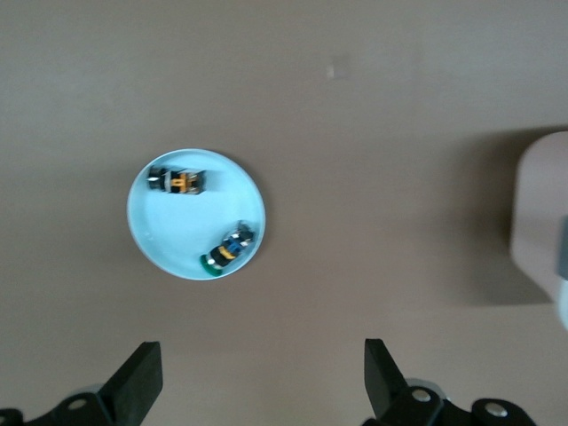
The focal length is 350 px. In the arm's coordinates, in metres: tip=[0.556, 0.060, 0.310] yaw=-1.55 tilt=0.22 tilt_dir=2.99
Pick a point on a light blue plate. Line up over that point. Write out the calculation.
Light blue plate: pixel (176, 228)
Spot straight below the gripper: (288, 191)
Gap right in the picture ≈ -0.158 m
Gap up in the picture ≈ -0.050 m
Picture right, in the arm's axes = (cos(yaw), sin(yaw)) = (cos(-1.55), sin(-1.55)) = (0.021, -1.000)
Picture up, in the arm's axes = (-sin(yaw), cos(yaw)) = (1.000, 0.021)
Move = gap right × picture right + gap up × picture up = -0.158 × (0.021, -1.000) + (-0.050) × (1.000, 0.021) = (-0.053, 0.157) m
Goal = tip + move = (0.556, 0.060) + (-0.053, 0.157) = (0.503, 0.217) m
Length of the move = √((-0.053)² + 0.157²) = 0.166 m
Lined up already (within 0.02 m)? 0.166 ≥ 0.02, so no
